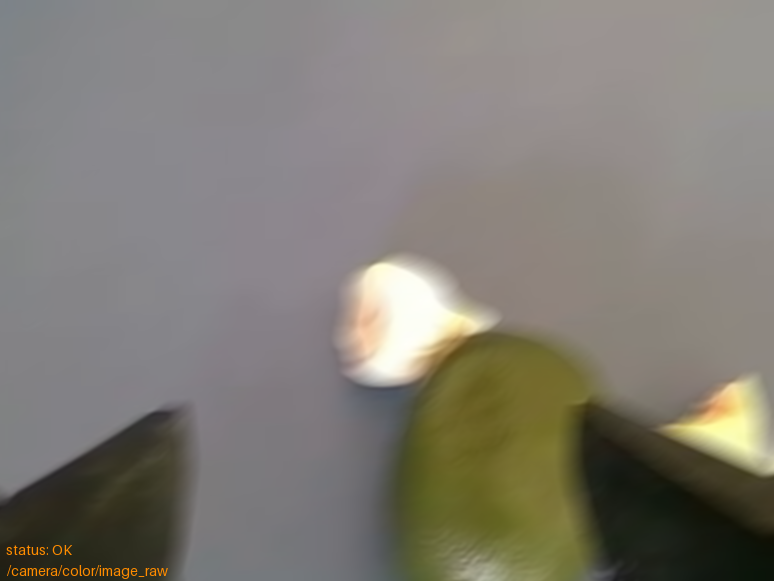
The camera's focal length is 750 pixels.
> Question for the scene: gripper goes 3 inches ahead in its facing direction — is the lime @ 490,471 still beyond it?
nope
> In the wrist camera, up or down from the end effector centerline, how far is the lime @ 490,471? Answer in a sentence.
According to the wrist camera, the lime @ 490,471 sits relative to the claw's center line at 1.2 inches down.
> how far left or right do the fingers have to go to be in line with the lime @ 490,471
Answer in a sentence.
To be in line with the lime @ 490,471, the fingertips should slide 1.1 inches right.
